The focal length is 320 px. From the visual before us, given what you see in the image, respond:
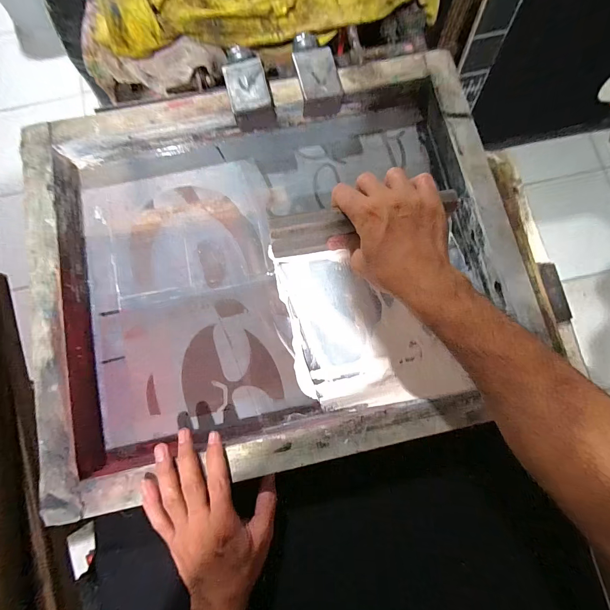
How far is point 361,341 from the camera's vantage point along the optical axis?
40.1 cm

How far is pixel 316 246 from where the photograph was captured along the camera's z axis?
1.190 ft

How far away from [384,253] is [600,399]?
18.3 cm

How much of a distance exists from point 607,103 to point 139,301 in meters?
1.592

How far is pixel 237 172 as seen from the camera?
1.446ft

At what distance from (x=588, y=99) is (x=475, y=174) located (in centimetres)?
125.0

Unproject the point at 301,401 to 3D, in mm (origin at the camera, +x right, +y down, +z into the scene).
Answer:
(-5, 118, 385)

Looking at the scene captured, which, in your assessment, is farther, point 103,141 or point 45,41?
point 45,41

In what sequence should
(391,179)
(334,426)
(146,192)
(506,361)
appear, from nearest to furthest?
(506,361) → (391,179) → (334,426) → (146,192)

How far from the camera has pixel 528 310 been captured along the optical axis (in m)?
0.367

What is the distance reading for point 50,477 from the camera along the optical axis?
33.2 centimetres

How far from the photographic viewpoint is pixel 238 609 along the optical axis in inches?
12.36

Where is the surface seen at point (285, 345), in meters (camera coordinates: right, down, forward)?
(-0.024, 0.051, 0.396)

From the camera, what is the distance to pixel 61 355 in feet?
1.174

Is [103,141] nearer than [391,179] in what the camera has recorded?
No

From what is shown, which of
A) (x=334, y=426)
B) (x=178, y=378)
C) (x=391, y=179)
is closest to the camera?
(x=391, y=179)

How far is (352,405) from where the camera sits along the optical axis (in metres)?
0.385

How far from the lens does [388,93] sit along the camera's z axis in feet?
1.431

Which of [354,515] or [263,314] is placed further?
[354,515]

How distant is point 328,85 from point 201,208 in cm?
23.1

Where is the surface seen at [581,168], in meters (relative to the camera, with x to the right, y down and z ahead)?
(1.117, -0.551, 1.278)

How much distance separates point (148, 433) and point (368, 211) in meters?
0.352

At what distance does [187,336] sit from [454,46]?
54.98 inches
